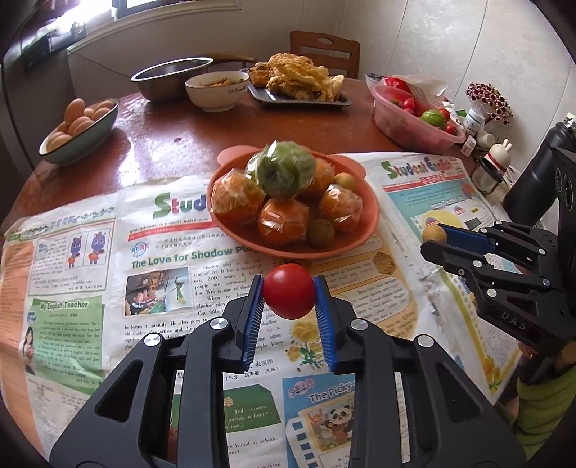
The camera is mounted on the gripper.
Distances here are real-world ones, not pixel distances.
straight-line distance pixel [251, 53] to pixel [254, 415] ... 1356 mm
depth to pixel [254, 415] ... 107 mm
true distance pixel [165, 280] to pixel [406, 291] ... 206 mm
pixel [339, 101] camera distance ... 409 mm
